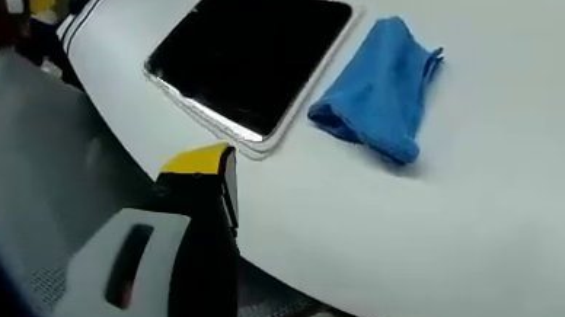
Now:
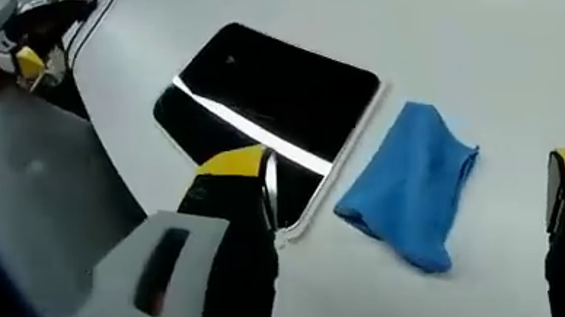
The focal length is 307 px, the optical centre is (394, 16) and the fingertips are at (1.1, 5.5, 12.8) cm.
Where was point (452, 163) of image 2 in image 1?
[415, 65]
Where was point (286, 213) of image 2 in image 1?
[262, 126]
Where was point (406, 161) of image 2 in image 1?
[374, 66]
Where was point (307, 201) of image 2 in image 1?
[282, 114]
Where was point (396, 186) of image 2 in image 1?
[365, 90]
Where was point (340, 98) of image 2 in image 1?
[316, 27]
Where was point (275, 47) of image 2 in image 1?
out of view
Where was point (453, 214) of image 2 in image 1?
[420, 111]
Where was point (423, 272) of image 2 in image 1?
[391, 162]
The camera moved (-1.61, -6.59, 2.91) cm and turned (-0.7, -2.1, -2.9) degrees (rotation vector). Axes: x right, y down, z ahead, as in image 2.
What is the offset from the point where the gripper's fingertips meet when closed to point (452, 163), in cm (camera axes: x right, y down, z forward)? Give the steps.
Same point in image 1: (415, 65)
Lens distortion: too large to triangulate
Depth by eye ≈ 19.3 cm
Right of the camera ≈ 4.0 cm
Down from the camera ≈ 10.2 cm
From the fingertips = (right, down, depth) - fingertips = (4.0, 10.2, 19.3) - (1.1, 5.5, 12.8) = (2.9, 4.7, 6.5) cm
Would closing now pinch that exact spot? no
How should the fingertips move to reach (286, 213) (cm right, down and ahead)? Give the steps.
Same point in image 1: (262, 126)
Lens distortion: too large to triangulate
Depth by eye ≈ 17.5 cm
Right of the camera ≈ -7.7 cm
Down from the camera ≈ 14.0 cm
From the fingertips = (right, down, depth) - fingertips = (-7.7, 14.0, 17.5) - (1.1, 5.5, 12.8) = (-8.8, 8.5, 4.7) cm
Would closing now pinch that exact spot? no
